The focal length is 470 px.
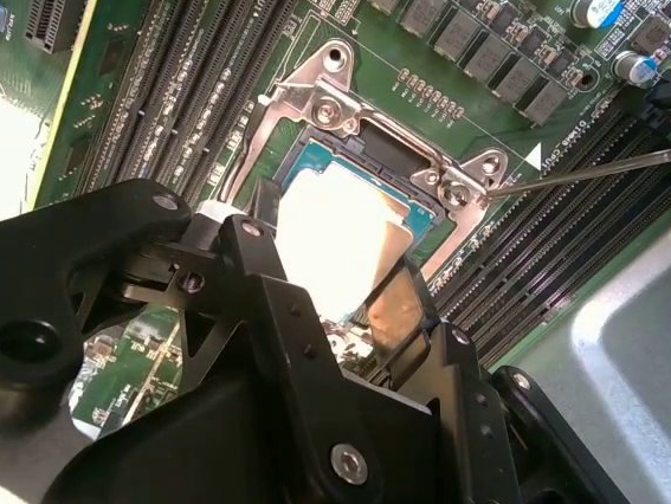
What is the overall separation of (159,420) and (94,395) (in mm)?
159

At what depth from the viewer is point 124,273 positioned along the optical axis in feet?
0.306

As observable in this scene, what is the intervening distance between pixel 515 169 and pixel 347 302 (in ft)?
0.215

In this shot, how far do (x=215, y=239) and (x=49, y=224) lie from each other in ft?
0.125

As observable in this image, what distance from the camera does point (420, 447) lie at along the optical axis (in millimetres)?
83

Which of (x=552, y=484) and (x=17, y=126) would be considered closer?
(x=552, y=484)

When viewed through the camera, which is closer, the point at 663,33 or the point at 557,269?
the point at 663,33

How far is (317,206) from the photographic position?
5.40 inches

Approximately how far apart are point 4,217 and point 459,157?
5.88 inches

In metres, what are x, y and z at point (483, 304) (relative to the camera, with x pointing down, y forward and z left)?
(0.019, 0.166, -0.052)

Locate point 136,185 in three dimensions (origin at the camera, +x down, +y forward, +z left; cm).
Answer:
(-1.5, 10.1, 4.4)

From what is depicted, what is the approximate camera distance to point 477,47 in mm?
121

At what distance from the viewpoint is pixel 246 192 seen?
145 mm

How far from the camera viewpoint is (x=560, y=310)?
0.168 m

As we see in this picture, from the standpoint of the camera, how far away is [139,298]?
0.312 feet

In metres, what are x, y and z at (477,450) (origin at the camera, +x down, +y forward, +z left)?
(0.034, 0.081, -0.025)

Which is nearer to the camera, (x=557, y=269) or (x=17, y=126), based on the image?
(x=17, y=126)

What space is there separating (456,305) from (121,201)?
11.7 centimetres

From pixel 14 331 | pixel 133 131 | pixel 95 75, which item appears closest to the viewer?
pixel 14 331

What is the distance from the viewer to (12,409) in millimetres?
54

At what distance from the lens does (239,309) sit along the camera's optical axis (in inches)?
3.60

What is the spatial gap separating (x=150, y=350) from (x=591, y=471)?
0.152m

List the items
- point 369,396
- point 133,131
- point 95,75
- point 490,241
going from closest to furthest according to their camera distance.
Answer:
point 369,396
point 95,75
point 133,131
point 490,241
